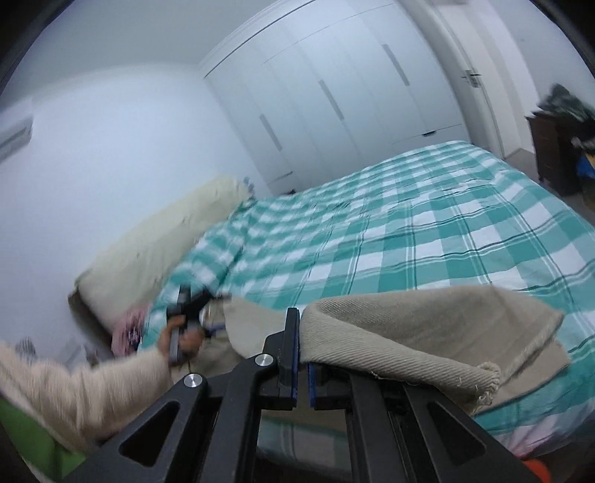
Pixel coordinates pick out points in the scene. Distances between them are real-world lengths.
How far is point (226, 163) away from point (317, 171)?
1.00m

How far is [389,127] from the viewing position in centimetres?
189.7

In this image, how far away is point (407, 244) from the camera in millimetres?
655

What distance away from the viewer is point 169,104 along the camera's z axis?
5.339 feet

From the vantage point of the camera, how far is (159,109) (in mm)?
1532

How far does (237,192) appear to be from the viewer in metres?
1.93

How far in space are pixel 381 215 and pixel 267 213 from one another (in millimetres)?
945

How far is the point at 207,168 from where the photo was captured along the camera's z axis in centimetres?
197.8

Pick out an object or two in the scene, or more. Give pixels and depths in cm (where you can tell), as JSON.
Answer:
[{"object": "pants", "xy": [428, 334]}, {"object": "cream pillow", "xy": [160, 245], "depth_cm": 128.3}]

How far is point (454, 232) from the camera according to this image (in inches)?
22.44

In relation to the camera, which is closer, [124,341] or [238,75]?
[124,341]

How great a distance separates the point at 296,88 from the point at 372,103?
0.80 m

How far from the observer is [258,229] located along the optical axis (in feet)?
4.87

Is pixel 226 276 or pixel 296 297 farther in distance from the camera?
pixel 226 276

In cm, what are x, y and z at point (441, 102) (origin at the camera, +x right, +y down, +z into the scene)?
(135.3, -147.6, 152.6)

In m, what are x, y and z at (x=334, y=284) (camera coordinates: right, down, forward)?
(0.103, 0.089, 0.685)

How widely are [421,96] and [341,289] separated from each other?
2.15m

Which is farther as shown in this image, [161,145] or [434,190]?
[161,145]
